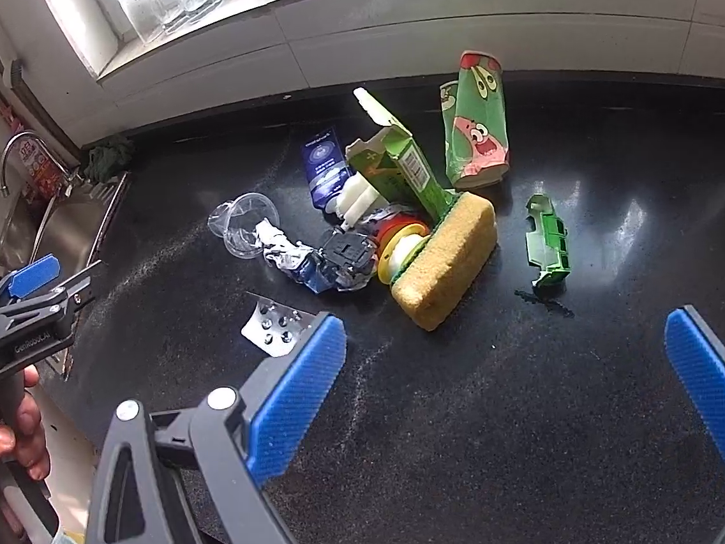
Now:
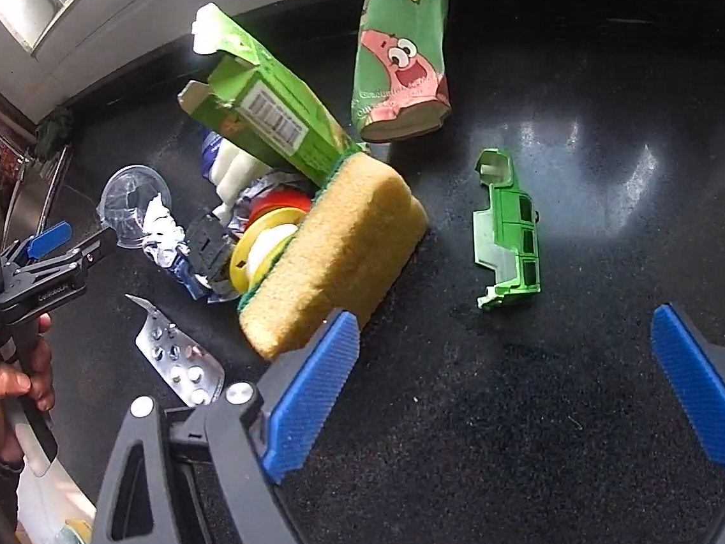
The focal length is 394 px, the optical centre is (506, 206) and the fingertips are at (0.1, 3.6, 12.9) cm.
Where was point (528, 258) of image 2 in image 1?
[563, 254]
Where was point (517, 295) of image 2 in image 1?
[559, 273]
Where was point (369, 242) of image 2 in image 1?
[474, 243]
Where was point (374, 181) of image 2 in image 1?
[481, 207]
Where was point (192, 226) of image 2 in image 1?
[323, 238]
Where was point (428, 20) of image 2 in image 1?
[494, 112]
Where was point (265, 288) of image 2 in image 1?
[413, 267]
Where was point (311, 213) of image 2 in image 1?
[442, 225]
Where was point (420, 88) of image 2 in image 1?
[493, 156]
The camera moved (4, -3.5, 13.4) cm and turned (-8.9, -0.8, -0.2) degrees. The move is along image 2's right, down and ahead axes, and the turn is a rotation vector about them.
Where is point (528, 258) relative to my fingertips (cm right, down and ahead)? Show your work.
Same point in image 1: (563, 254)
Lens distortion: small
With the camera's turn undone = (563, 254) rotated by (8.9, 0.8, 0.2) degrees = (568, 193)
Disparity in y = 193 - 258 = -65 px
Pixels from centre = 193 - 206 = -13 px
Depth = (focal length × move down - pixels from centre × move ahead) / disparity = (394 × (-3.5) - (-13) × 13.4) / (-65) = (-1379 - (-174.2)) / (-65) = -1204.8 / (-65) = 18.5 cm
Right of the camera = (x - centre x) × depth / focal length = (528 - 506) × 18.5 / 394 = 1.0 cm
Down from the camera = (y - centre y) × depth / focal length = (258 - 206) × 18.5 / 394 = 2.4 cm
Offset = (right, down, depth) - fingertips = (1.0, 2.4, 18.5) - (0.1, 3.6, 12.9) = (0.9, -1.2, 5.6) cm
Would closing now pinch that exact spot? no
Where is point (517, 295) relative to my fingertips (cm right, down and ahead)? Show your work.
Same point in image 1: (559, 273)
Lens distortion: small
With the camera's turn undone = (559, 273) rotated by (8.9, 0.8, 0.2) degrees = (564, 211)
Disparity in y = 211 - 295 = -84 px
Pixels from centre = 211 - 206 = 5 px
Depth = (focal length × move down - pixels from centre × move ahead) / disparity = (394 × (-3.5) - 5 × 13.4) / (-84) = (-1379 - 67) / (-84) = -1446 / (-84) = 17.2 cm
Right of the camera = (x - centre x) × depth / focal length = (517 - 506) × 17.2 / 394 = 0.5 cm
Down from the camera = (y - centre y) × depth / focal length = (295 - 206) × 17.2 / 394 = 3.9 cm
Offset = (right, down, depth) - fingertips = (0.5, 3.9, 17.2) - (0.1, 3.6, 12.9) = (0.4, 0.3, 4.3) cm
Would closing now pinch that exact spot? no
